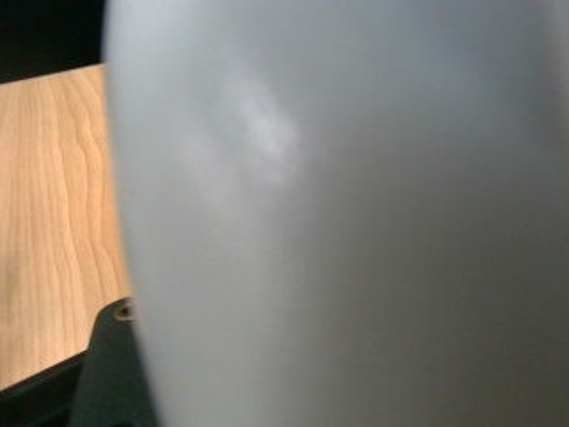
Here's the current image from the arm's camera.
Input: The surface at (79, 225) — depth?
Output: 317 millimeters.
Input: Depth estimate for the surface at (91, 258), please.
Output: 296 millimeters.
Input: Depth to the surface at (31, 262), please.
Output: 299 millimeters.
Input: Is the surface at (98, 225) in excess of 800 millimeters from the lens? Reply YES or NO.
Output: NO.
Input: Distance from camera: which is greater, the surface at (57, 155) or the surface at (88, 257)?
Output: The surface at (57, 155).
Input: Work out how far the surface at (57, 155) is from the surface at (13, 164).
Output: 38 millimeters.
